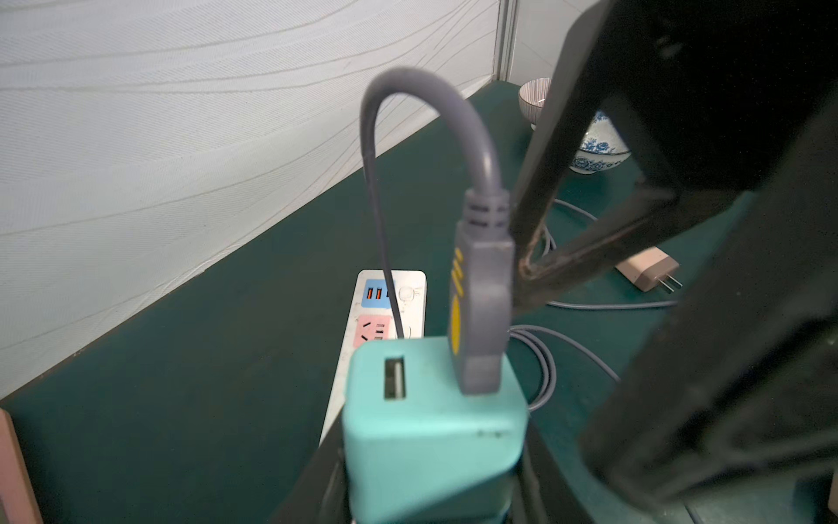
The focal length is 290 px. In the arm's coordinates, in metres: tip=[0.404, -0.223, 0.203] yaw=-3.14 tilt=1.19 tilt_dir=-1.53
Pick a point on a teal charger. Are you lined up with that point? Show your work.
Teal charger: at (430, 431)
Spot straight below the gripper: (414, 419)
Gap right in the picture ≈ 0.007 m
Gap up in the picture ≈ -0.012 m
Picture right, in the arm's axes = (cos(yaw), sin(yaw)) = (cos(-3.14), sin(-3.14)) = (-1.000, -0.002)
Picture up, in the arm's axes = (-sin(yaw), cos(yaw)) = (0.002, -1.000)
Move = gap right × picture right + gap up × picture up = 0.007 × (-1.000, -0.002) + (-0.012) × (0.002, -1.000) = (-0.007, 0.012) m
Goal = tip + move = (0.404, -0.223) + (-0.007, 0.012) = (0.397, -0.211) m
Length of the move = √((-0.007)² + 0.012²) = 0.014 m
Lined up (within 0.02 m)? 0.014 < 0.02, so yes
